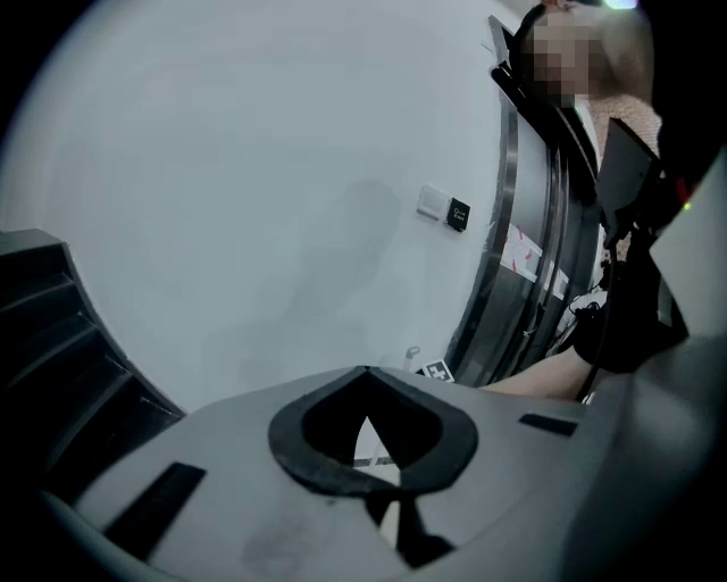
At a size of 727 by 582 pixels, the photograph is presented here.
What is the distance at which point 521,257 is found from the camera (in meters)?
0.882

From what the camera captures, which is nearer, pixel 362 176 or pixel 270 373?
pixel 362 176

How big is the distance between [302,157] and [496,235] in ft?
2.184

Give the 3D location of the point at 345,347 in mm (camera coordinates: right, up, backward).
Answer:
(-59, -182, -512)

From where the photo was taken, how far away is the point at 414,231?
1.579 feet

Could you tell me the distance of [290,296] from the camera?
0.442m

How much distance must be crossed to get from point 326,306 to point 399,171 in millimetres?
438

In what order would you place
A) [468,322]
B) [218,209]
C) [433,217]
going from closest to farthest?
[218,209] < [433,217] < [468,322]

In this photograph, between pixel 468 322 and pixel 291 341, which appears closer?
pixel 291 341

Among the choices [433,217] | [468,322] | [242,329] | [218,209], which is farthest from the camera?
[468,322]

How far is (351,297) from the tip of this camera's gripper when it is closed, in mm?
376

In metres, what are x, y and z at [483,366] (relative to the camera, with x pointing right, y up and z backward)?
(0.844, -0.558, -1.021)

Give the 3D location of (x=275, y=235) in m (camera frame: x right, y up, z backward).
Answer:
(-0.227, 0.134, -0.397)

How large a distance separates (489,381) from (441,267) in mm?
1249

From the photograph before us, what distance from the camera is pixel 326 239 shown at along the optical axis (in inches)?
16.94

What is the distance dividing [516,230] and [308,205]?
1.162 metres

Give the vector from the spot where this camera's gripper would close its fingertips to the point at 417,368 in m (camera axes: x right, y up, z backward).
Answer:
(0.191, -0.252, -0.492)

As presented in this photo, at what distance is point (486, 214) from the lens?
0.526 metres

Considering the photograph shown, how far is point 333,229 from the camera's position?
0.428 meters

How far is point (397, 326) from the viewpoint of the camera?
0.539m

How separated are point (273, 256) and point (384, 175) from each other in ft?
1.213

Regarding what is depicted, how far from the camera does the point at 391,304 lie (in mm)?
517

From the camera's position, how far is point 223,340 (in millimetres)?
418

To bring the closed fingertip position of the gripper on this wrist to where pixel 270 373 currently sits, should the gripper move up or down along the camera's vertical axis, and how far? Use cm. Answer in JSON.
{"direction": "down", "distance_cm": 21.6}

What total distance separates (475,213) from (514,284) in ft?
2.435

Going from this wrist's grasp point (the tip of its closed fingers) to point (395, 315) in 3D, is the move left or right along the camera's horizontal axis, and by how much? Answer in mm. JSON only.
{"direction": "right", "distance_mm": 89}

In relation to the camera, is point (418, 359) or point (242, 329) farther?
point (418, 359)
